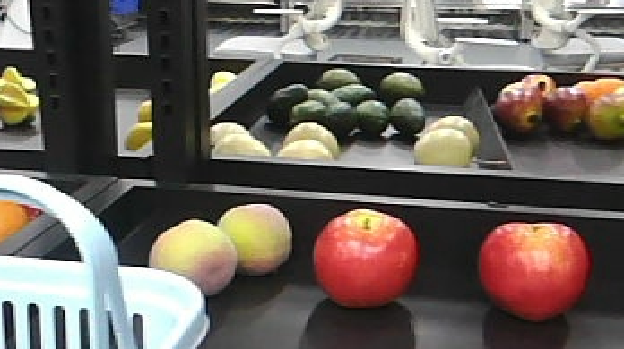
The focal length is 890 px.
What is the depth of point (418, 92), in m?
1.603
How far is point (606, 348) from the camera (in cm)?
76.7
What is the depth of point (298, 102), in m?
1.466
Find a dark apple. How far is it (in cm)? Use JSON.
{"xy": [563, 108], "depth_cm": 144.3}
